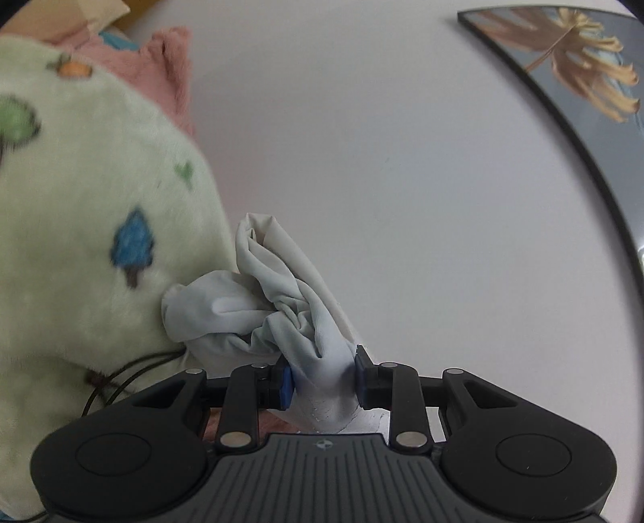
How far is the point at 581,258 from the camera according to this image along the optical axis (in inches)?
13.69

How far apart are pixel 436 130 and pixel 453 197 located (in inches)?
4.92

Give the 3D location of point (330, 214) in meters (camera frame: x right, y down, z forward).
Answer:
(0.012, -0.103, 0.510)

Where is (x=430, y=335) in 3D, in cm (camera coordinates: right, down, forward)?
(16.4, 9.4, 43.7)

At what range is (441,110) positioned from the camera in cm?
44.9

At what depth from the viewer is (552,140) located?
37.6 cm

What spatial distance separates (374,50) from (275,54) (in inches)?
11.74

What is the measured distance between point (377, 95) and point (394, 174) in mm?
180

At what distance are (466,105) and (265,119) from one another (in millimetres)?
428

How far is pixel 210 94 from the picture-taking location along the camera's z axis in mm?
724

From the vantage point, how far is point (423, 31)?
1.582ft

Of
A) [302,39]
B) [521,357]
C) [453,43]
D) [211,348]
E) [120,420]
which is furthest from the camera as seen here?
[302,39]

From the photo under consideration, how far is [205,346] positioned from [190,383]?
71 millimetres

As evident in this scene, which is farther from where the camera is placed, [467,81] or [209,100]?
[209,100]

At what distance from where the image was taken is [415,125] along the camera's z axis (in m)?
0.465

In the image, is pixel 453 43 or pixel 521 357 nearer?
pixel 521 357

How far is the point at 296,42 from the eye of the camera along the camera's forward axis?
63.4 cm

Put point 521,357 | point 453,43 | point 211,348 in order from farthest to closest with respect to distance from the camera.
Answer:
point 453,43
point 521,357
point 211,348

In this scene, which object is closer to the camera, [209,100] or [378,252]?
[378,252]

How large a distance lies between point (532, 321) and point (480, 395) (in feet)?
1.318

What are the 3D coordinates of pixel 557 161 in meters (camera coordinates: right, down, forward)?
(0.399, -0.192, 0.371)

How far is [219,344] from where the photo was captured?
149mm

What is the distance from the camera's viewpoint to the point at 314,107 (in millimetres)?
558
